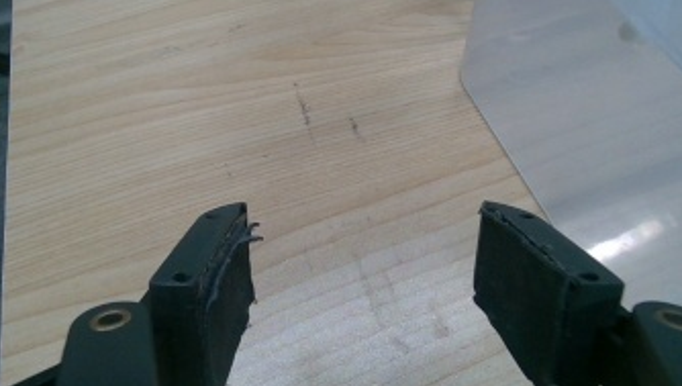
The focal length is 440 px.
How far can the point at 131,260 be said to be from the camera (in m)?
0.186

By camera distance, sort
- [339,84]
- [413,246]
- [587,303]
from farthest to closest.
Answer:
1. [339,84]
2. [413,246]
3. [587,303]

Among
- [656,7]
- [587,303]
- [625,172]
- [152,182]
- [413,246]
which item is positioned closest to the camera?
[587,303]

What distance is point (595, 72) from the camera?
14.1 cm

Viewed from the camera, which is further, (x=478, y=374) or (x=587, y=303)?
(x=478, y=374)

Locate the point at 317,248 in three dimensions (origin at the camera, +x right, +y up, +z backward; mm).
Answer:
(-10, -23, -186)

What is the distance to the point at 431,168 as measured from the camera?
0.203m

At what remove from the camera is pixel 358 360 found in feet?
0.531

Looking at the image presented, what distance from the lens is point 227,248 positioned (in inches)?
3.34

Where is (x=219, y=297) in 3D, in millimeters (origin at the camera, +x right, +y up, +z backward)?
(-21, -18, -77)

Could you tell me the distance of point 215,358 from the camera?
2.90 inches

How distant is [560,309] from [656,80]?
0.082 m

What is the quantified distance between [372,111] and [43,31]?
209 mm

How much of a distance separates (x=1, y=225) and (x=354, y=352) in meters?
1.011

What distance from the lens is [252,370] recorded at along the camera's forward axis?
0.161m

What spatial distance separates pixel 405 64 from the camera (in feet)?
0.777

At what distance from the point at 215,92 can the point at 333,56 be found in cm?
6.6

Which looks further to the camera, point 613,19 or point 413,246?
point 413,246

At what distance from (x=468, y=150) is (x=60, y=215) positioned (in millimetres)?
191

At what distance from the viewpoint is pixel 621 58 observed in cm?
13.0

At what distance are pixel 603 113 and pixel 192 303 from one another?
13.6 cm

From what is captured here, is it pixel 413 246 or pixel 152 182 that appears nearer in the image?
pixel 413 246

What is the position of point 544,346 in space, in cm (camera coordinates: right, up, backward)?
(3.6, -2.7, -7.9)
